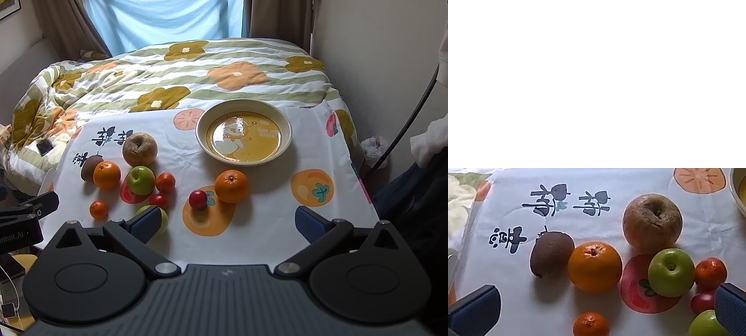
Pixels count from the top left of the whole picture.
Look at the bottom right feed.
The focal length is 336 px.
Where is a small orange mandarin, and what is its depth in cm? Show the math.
Pixel: (590, 328)
Edges: (572, 329), (609, 329)
Apparent size = 609 - 572 = 37 px
Real size: about 3.8 cm
Distance from the camera = focal length * real size / apparent size = 336 * 3.8 / 37 = 34.5 cm
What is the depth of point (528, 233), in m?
0.454
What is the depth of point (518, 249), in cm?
43.6
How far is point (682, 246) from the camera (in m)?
0.416
